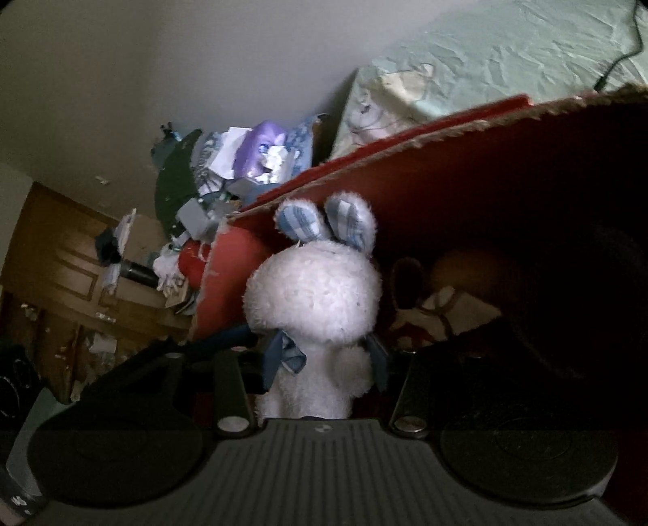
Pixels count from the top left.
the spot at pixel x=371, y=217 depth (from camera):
17 cm.
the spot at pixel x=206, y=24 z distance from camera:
43 cm.
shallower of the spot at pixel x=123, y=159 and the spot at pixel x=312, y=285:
The spot at pixel x=312, y=285.
